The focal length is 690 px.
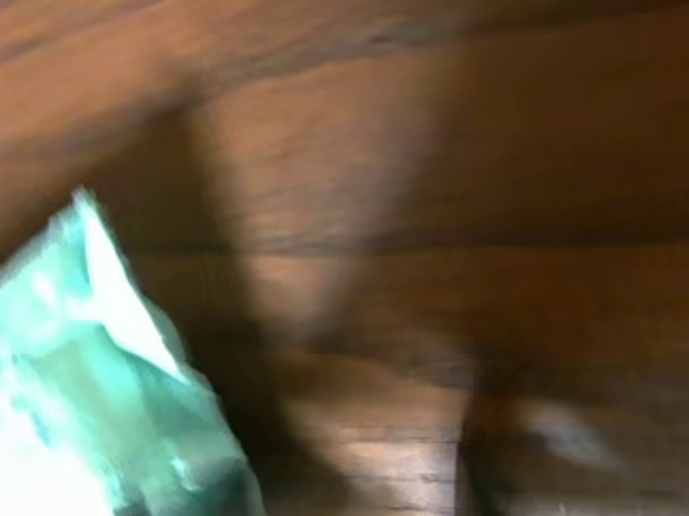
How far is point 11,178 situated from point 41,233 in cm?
1.1

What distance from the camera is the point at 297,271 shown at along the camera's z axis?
9.9 cm

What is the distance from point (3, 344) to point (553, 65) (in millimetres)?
91

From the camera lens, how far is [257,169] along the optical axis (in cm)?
9.6

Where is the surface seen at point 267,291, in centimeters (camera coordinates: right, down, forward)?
(-1.1, 0.5, 10.3)

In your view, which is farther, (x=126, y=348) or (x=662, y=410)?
(x=126, y=348)

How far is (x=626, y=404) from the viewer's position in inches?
3.28

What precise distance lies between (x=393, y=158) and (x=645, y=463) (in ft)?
0.159

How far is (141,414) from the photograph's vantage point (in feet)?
0.341

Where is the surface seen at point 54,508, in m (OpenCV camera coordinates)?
(-0.046, 0.040, 0.109)

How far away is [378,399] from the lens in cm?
10.0

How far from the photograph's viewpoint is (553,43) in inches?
2.89

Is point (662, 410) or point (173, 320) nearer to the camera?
point (662, 410)

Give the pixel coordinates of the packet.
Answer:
(20,474)

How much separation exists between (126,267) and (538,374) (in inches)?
2.60

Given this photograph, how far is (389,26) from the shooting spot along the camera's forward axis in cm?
8.1

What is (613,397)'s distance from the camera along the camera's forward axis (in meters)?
0.084

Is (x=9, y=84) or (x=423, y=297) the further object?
(x=9, y=84)
